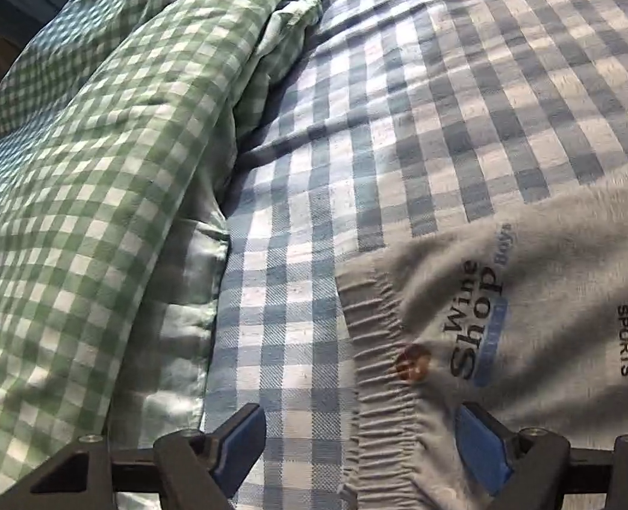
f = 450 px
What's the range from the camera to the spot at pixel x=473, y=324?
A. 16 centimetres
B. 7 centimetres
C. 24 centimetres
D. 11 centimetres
A
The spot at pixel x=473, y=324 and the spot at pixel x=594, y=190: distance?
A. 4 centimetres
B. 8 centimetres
B
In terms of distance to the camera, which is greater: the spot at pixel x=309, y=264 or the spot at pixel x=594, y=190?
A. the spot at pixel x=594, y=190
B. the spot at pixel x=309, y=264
B
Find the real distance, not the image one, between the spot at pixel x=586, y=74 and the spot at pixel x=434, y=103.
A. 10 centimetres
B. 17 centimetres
A
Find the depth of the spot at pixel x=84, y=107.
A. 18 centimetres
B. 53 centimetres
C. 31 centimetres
C
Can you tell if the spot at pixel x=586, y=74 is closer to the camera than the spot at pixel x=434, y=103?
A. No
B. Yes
B
